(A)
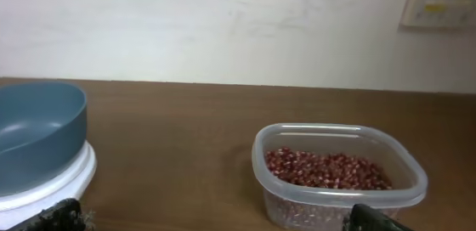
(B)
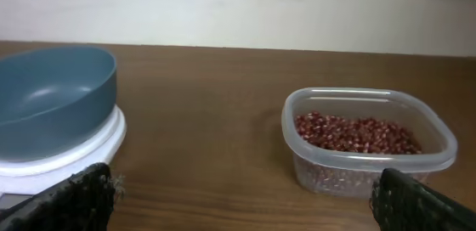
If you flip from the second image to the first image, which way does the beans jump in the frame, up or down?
Down.
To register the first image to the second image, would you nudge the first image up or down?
Up.
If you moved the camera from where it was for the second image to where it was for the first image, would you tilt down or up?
Up.
